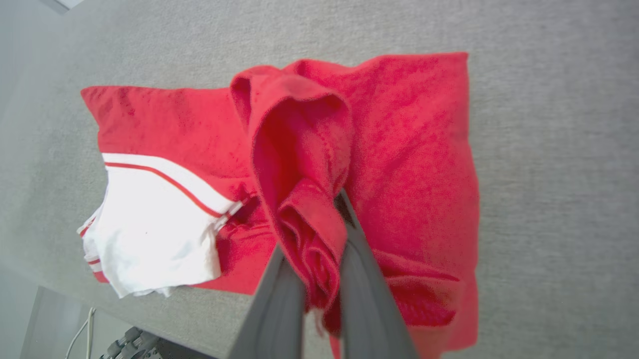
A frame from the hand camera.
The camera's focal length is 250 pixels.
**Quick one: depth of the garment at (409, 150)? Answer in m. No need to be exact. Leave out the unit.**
0.14

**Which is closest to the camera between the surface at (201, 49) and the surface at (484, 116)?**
surface at (484, 116)

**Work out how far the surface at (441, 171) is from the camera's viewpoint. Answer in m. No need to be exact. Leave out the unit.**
0.14

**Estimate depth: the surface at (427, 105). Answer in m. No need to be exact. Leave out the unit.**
0.14

